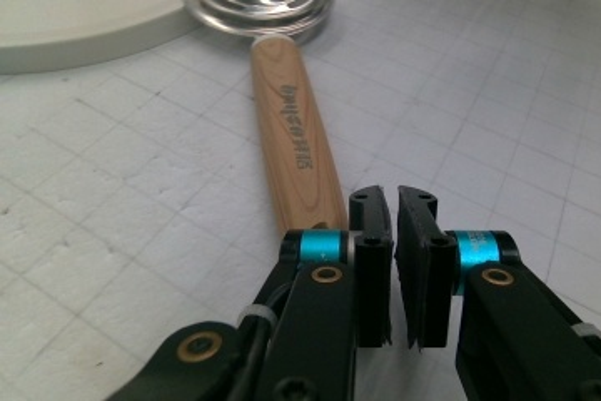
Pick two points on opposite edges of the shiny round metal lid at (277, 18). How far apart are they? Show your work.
Physical span: about 6.0 cm
Opposite edges: (196, 18), (324, 18)
Span in pixels = 324 - 196 = 128 px
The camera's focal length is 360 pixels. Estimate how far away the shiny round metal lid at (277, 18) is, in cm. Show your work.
Depth = focal length * physical span / span in pixels = 360 * 6.0 / 128 = 16.9 cm
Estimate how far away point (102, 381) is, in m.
0.095
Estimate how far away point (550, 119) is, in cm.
16.3
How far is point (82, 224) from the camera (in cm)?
11.8
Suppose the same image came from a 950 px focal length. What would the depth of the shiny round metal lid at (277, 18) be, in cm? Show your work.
Depth = focal length * physical span / span in pixels = 950 * 6.0 / 128 = 44.5 cm
